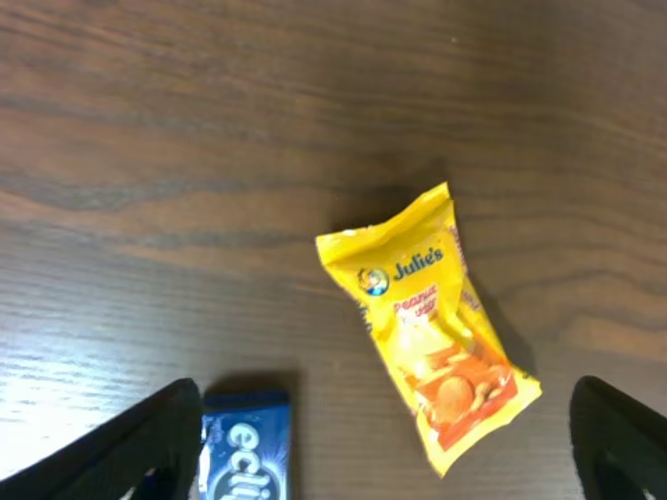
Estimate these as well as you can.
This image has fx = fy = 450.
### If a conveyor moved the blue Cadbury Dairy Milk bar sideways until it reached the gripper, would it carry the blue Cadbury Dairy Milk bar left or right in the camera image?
Right

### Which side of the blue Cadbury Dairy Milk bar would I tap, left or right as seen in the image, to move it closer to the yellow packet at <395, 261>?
Left

